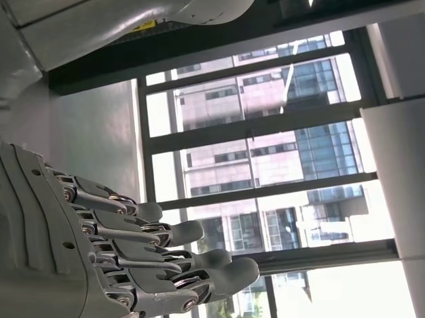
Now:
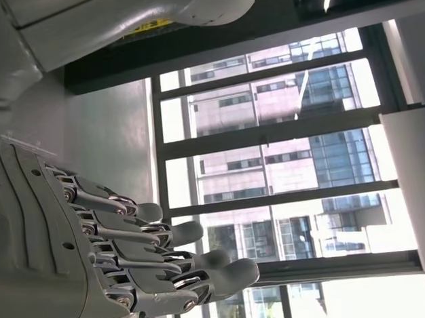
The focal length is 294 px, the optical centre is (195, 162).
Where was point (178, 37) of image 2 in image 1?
[160, 40]
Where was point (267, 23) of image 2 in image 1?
[245, 28]
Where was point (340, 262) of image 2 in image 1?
[324, 251]
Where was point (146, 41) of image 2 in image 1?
[129, 44]
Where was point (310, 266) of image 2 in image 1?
[295, 256]
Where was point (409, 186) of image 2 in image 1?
[387, 177]
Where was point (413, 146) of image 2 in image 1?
[392, 139]
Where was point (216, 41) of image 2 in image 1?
[196, 44]
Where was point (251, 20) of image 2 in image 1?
[230, 24]
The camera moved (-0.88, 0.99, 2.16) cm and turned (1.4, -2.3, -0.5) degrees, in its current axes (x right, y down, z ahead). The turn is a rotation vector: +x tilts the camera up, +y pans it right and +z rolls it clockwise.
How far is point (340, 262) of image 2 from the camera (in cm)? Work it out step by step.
Same point in image 1: (324, 251)
Lens distortion: small
Without the rotation = (324, 251) rotated by (-1.4, 2.3, 0.5) degrees = (339, 262)
Shift in x = 339 - 340 = -1 px, too small to triangulate
Depth by eye: about 240.6 cm
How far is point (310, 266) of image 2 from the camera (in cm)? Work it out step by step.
Same point in image 1: (295, 256)
Lens distortion: small
Without the rotation = (295, 256) rotated by (-1.4, 2.3, 0.5) degrees = (308, 266)
Shift in x = 308 - 310 = -2 px, too small to triangulate
Depth by eye: about 246.9 cm
